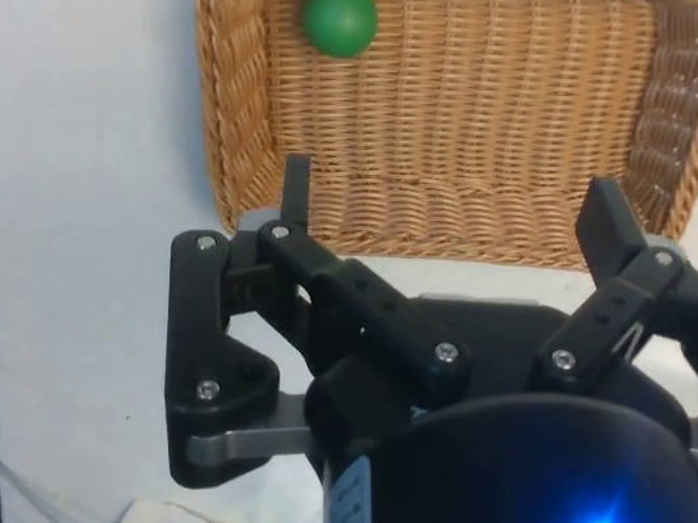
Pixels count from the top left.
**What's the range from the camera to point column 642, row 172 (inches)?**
about 21 inches

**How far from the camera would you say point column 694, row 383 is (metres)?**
about 0.64 metres

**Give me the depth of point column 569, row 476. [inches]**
about 4 inches

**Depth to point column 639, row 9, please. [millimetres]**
about 481 millimetres

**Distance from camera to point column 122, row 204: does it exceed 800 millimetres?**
nope

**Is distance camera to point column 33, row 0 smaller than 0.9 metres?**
yep

